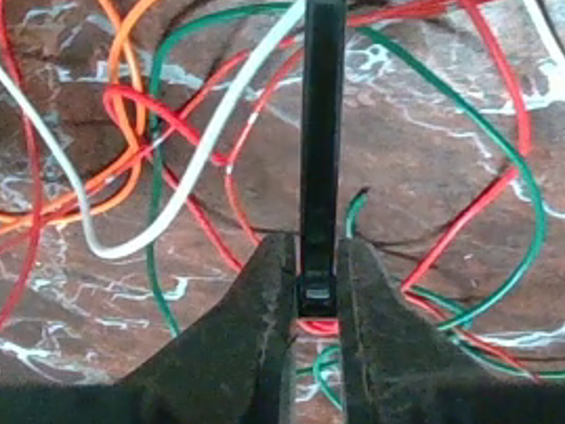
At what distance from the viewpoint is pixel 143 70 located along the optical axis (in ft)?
0.587

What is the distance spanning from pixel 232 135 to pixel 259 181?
16mm

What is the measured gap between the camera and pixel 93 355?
0.938ft

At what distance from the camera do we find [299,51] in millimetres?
163

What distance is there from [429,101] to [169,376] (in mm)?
102

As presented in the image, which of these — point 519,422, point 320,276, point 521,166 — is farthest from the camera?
point 521,166

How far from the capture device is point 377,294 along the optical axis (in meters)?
0.109

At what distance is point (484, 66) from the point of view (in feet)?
0.519

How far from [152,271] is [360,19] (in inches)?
4.34

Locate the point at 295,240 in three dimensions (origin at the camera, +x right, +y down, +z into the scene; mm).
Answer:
(2, 5, 139)

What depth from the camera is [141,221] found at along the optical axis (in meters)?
0.221

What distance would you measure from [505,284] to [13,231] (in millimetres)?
137

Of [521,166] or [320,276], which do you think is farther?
[521,166]

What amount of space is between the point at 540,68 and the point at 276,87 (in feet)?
0.179

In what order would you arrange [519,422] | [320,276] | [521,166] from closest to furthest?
[519,422]
[320,276]
[521,166]

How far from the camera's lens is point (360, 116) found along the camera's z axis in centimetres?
17.6

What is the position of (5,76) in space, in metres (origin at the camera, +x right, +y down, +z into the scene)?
(-0.061, -0.030, 0.184)

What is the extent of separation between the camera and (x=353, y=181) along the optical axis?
0.630 ft

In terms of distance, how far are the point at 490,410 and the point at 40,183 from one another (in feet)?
0.623

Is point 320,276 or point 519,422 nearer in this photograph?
point 519,422

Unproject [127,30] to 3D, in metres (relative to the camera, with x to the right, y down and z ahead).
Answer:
(-0.029, -0.034, 0.155)

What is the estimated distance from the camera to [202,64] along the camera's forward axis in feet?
0.570
